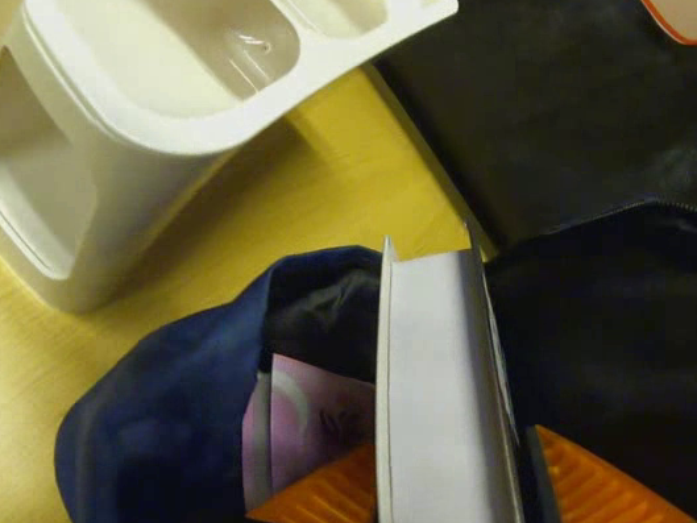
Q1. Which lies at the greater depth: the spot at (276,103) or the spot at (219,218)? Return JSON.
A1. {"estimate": "spot at (219,218)"}

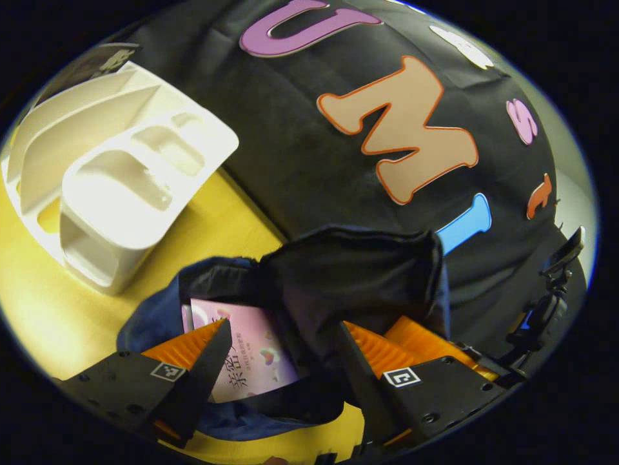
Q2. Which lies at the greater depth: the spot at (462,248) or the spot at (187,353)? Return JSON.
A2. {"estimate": "spot at (462,248)"}

